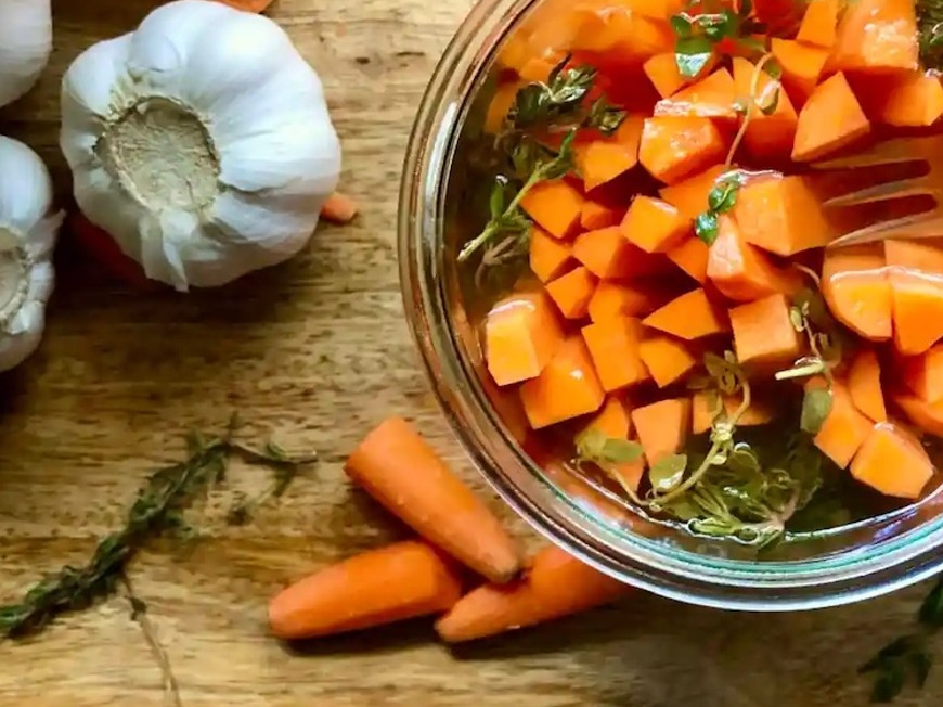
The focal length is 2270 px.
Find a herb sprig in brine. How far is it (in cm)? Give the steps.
Pixel: (534, 158)
Edges: (481, 268), (586, 65)
Span in the image = sqrt((586 - 481)^2 + (268 - 65)^2) = 229 px
Real span ≈ 3.6 cm
Distance = focal length * real span / span in the image = 2270 * 3.6 / 229 = 35.7 cm
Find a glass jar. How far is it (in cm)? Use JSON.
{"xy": [838, 545], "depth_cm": 36.0}
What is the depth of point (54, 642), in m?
0.393
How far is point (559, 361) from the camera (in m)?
0.352
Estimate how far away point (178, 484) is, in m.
0.391
